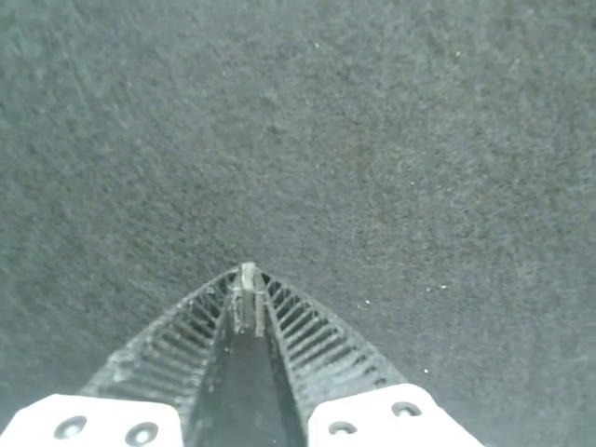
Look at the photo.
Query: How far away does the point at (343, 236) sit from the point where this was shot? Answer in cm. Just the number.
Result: 13.4
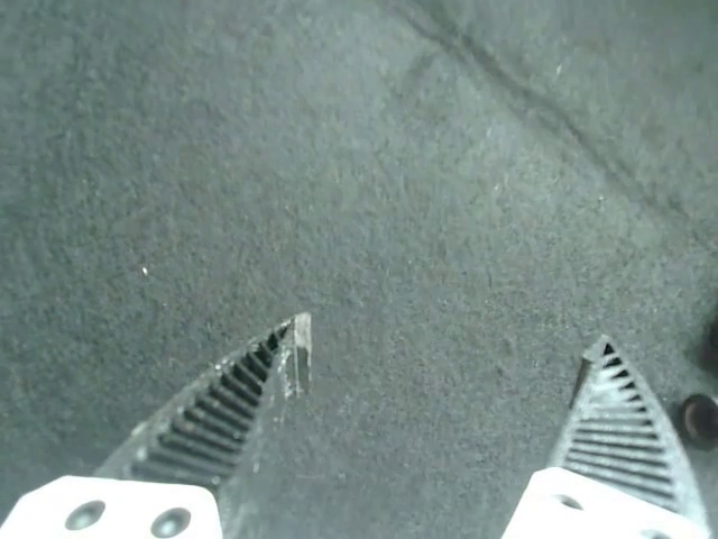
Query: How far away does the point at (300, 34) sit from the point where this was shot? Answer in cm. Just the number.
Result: 16.5
